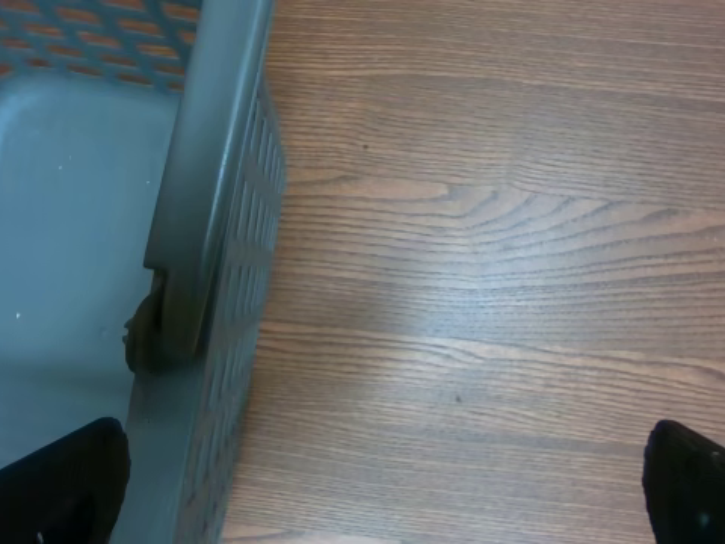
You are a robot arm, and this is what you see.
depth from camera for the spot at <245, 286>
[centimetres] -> Depth: 28.1cm.
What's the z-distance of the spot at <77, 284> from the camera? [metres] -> I'd say 0.393m.
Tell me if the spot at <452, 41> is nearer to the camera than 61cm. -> Yes.
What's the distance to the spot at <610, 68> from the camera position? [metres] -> Approximately 0.396m.
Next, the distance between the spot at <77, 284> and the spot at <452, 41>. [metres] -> Best guess: 0.358m.
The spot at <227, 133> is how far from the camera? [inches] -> The depth is 6.1in.
